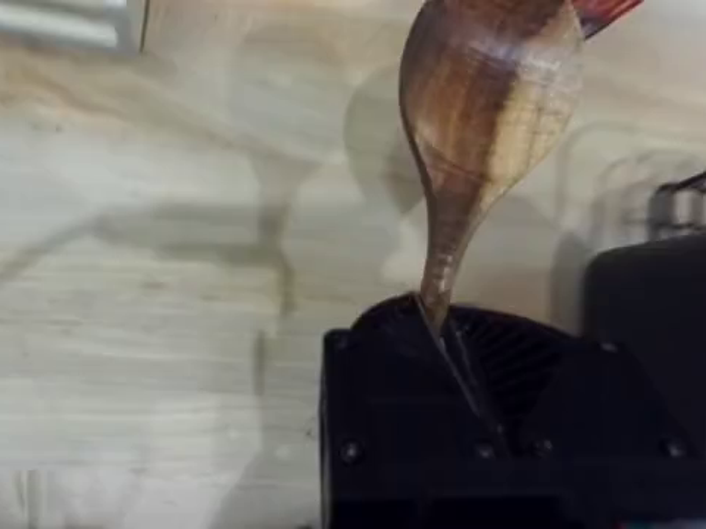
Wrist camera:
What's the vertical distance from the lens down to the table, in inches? 12.1 in
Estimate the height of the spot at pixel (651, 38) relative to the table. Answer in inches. 0.0 in
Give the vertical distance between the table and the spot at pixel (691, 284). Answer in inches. 4.4 in
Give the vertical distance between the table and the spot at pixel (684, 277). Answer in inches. 4.2 in
